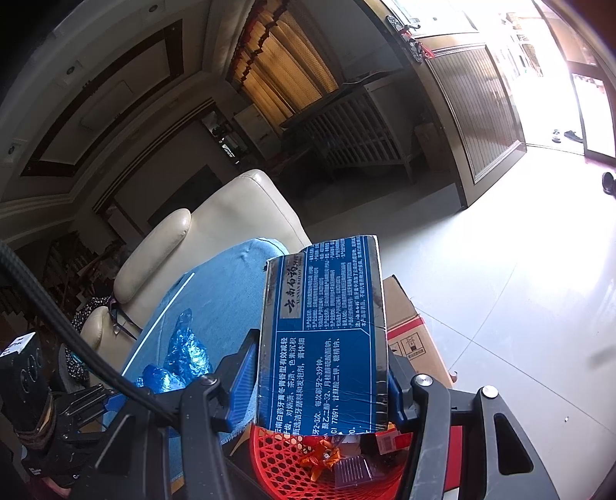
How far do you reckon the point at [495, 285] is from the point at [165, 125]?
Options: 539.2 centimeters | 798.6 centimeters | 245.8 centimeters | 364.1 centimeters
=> 539.2 centimeters
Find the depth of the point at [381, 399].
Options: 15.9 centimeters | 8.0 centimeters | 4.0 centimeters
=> 8.0 centimeters
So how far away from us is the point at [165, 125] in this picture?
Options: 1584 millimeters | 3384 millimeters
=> 3384 millimeters
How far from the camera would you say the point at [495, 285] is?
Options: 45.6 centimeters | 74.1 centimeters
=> 74.1 centimeters
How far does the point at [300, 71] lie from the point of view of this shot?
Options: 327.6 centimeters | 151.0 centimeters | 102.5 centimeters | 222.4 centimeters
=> 222.4 centimeters
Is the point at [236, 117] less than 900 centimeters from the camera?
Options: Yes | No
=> Yes
